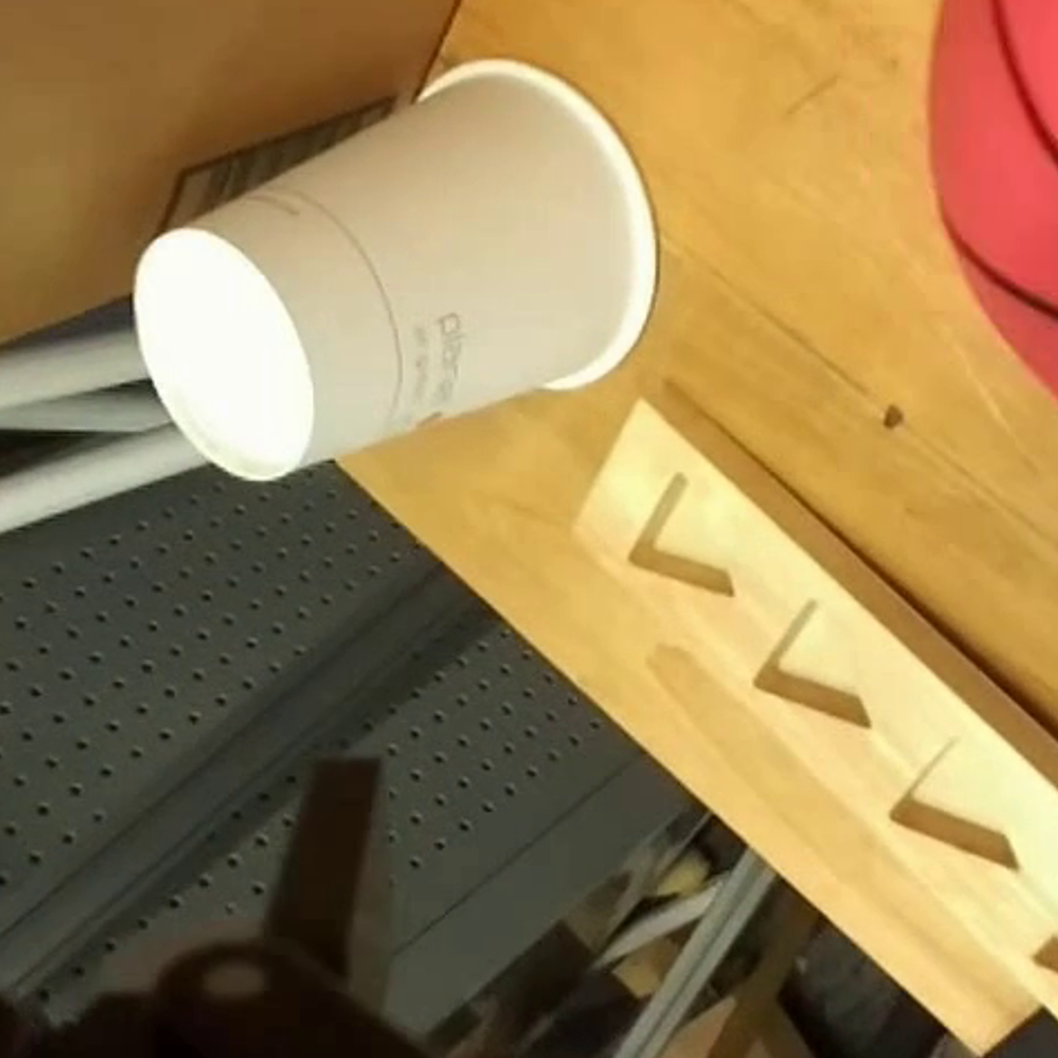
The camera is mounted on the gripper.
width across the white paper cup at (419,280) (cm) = 6.8
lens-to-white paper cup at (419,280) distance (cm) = 36.9
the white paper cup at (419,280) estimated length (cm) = 12.9
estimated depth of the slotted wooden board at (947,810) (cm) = 41.1
